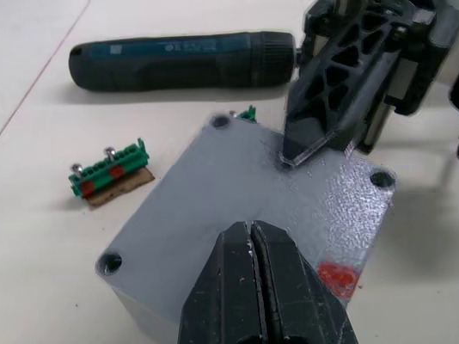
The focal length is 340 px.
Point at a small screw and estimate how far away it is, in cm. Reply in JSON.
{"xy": [76, 168], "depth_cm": 19.1}
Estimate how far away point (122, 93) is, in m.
0.271
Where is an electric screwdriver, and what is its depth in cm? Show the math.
Location: (256, 59)
Edges: (70, 68), (294, 57)
Apparent size = √((294 - 70)² + (68 - 57)²) = 224 px
Actual size ≈ 17.1 cm
Depth = focal length × actual size / apparent size = 340 × 17.1 / 224 = 26.0 cm
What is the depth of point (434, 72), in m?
0.133
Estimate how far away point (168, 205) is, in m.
0.115
